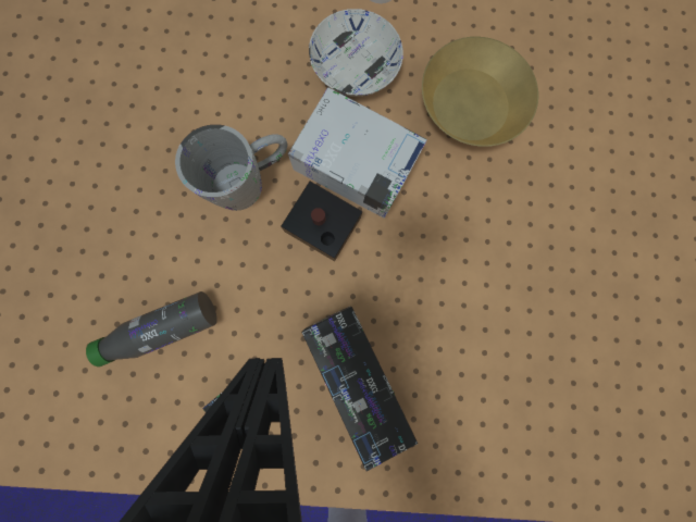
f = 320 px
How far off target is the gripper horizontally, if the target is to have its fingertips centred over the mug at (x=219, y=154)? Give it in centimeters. Roughly 20.1 cm
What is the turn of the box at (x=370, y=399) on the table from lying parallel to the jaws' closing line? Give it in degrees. Roughly 65 deg
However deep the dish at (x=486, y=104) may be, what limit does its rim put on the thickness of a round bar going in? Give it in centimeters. Roughly 14.6 cm
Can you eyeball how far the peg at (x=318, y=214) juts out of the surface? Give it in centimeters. Roughly 1.8 cm
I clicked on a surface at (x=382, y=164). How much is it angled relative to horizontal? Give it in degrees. Roughly 0 deg
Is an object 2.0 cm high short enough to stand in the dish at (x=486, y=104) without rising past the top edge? Yep
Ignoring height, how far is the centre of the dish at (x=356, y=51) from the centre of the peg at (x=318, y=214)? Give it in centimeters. Roughly 22.7 cm
